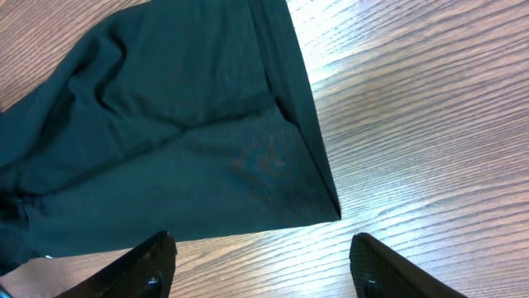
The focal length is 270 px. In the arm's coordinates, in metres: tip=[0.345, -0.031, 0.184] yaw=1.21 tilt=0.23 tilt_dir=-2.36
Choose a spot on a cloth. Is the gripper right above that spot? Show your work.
Cloth: at (162, 137)
Going straight down, the gripper lands at: (303, 122)
Error right in the picture ≈ -0.164 m
Error up in the picture ≈ -0.028 m
Picture right, in the arm's axes = (cos(yaw), sin(yaw)) = (cos(1.21), sin(1.21)) = (0.353, 0.936)
Picture up, in the arm's axes = (-sin(yaw), cos(yaw)) = (-0.936, 0.353)
Move = error right × picture right + error up × picture up = -0.164 × (0.353, 0.936) + (-0.028) × (-0.936, 0.353) = (-0.032, -0.163) m
Target = tip + move = (0.345, -0.031) + (-0.032, -0.163) = (0.313, -0.194) m
Length of the move = √((-0.032)² + (-0.163)²) = 0.166 m
Lined up (within 0.02 m)? 0.166 ≥ 0.02, so no
